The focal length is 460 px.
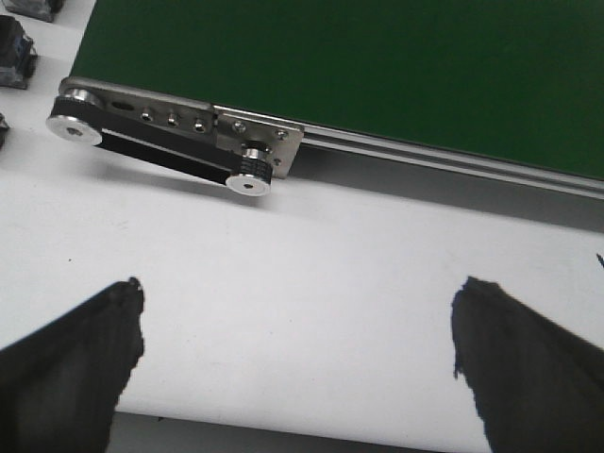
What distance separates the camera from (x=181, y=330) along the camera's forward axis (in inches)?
10.89

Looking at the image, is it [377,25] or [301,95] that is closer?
[301,95]

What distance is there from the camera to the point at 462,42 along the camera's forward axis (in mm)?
299

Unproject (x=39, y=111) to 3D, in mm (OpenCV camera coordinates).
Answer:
(-174, -62, 309)

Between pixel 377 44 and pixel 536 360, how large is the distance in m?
0.24

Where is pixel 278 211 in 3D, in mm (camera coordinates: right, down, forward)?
(-16, 4, 314)

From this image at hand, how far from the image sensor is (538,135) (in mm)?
284

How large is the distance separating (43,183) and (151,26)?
4.73 inches

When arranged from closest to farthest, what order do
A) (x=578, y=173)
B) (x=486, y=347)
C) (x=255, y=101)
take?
(x=486, y=347), (x=255, y=101), (x=578, y=173)

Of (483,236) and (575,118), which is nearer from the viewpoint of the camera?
(575,118)

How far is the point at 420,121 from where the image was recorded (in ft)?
0.90

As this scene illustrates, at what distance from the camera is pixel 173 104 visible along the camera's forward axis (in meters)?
0.25

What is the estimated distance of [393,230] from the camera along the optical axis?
32.4 centimetres

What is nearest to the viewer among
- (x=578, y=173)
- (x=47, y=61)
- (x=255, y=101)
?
(x=255, y=101)

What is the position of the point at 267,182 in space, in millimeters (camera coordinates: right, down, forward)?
(-21, -14, 278)

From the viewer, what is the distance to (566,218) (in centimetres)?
35.1

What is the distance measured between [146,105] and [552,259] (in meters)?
0.29

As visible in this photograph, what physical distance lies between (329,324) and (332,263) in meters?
0.04

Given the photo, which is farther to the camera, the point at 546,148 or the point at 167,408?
the point at 546,148

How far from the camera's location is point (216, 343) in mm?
277

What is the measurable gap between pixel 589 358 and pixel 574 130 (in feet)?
0.85

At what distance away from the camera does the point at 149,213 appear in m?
0.30

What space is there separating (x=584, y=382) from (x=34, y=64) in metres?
0.36
